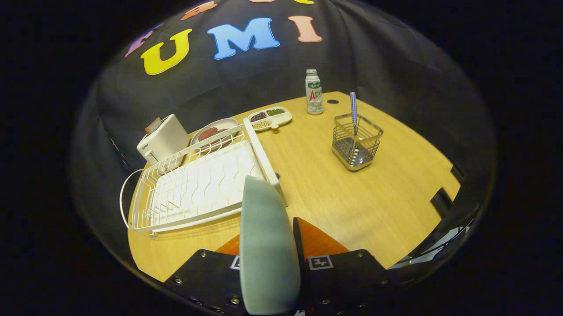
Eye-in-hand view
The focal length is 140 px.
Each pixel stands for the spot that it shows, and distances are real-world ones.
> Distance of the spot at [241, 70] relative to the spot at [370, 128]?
A straight line from the spot at [370, 128] to the spot at [241, 70] would be 667 mm long.
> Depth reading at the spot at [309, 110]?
Seen from the camera, the spot at [309, 110] lies at a depth of 474 mm.
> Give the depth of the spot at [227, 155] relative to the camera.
The camera is separated from the spot at [227, 155] by 386 mm.
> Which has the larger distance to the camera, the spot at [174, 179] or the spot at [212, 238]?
Comparing the spot at [212, 238] and the spot at [174, 179], the more distant object is the spot at [174, 179].
